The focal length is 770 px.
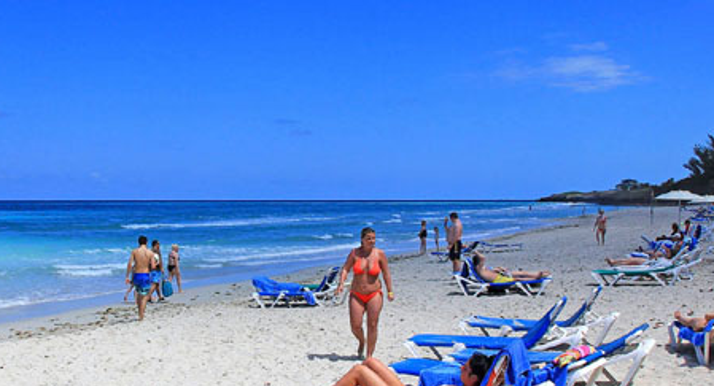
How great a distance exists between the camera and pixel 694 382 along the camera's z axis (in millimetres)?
6229

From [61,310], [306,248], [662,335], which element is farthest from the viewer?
[306,248]

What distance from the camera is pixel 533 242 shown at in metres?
31.8

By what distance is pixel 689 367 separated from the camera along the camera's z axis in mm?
6673

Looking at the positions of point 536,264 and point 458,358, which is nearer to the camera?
point 458,358

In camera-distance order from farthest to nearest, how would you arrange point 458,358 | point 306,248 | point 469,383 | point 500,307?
1. point 306,248
2. point 500,307
3. point 458,358
4. point 469,383

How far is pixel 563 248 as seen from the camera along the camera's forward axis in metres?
26.6

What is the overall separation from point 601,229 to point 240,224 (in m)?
34.5

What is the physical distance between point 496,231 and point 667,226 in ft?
29.8

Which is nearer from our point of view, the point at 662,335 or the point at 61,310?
the point at 662,335

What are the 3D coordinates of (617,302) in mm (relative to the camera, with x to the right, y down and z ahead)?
(3821, 1609, 11355)

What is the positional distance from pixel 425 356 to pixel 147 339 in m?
3.55

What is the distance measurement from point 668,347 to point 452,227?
9.28 meters

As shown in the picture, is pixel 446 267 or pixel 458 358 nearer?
pixel 458 358

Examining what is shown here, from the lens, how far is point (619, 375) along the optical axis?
6.46 m

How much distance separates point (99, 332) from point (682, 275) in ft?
33.1

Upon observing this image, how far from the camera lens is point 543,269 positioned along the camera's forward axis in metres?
18.5

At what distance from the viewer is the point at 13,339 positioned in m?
10.7

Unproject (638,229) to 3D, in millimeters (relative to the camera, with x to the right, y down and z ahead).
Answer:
(14154, 1841, 38980)

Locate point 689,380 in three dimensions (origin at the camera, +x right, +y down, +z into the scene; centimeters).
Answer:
(269, 152, 628)

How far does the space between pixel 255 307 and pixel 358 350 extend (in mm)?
5213

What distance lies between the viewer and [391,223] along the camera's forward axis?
62.1 m

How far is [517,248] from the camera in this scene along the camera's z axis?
88.7 ft
